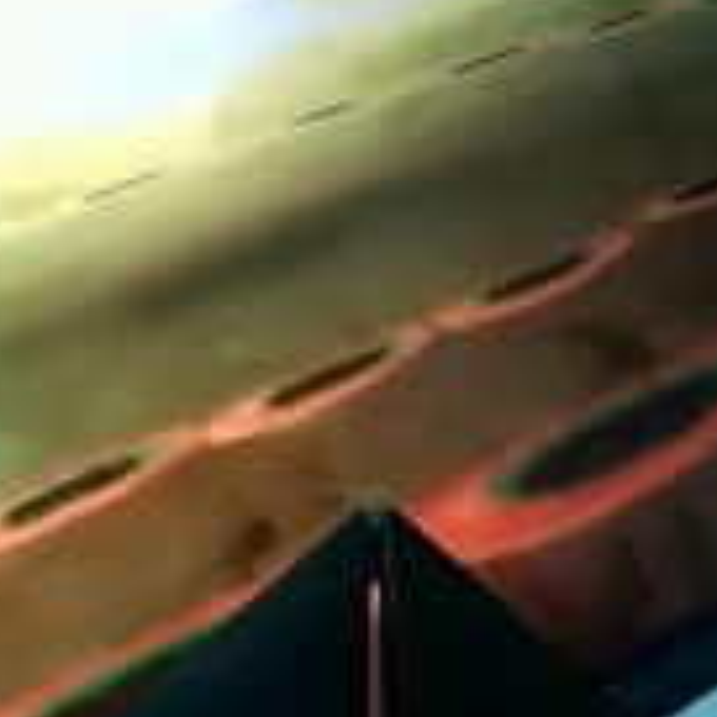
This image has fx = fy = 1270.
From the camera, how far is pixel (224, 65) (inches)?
I'd estimate 18.8 in.

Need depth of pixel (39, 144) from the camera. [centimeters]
Around 44.7 cm.

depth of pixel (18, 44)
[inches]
Pixel (18, 44) sits about 17.7 in away.

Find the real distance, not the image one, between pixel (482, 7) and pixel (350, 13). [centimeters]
My estimate is 5.9 cm.

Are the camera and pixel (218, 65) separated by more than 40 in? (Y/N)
N.

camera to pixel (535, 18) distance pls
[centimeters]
Approximately 53.1 cm.

